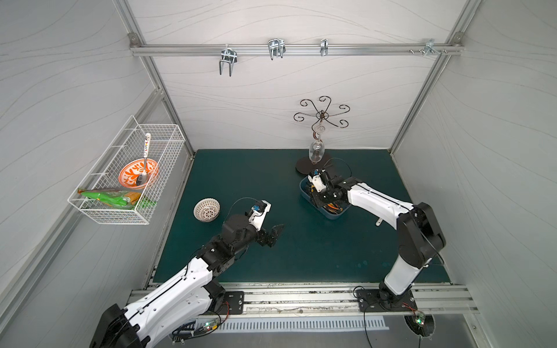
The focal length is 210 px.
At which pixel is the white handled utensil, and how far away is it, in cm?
(145, 174), 68.3 cm
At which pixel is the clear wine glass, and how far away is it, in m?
(316, 150), 0.964 m
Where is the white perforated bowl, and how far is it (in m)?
(205, 210), 0.974 m
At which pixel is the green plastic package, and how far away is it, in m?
(131, 199), 0.571 m
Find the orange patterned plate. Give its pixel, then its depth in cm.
(128, 174), 68.4 cm
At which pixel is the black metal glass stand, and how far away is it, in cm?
(305, 167), 115.2 cm
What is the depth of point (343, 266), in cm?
83.5
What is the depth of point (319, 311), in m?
0.743
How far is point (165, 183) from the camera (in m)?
0.703
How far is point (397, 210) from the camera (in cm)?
51.7
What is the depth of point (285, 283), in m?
0.821
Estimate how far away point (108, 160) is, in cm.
65.7
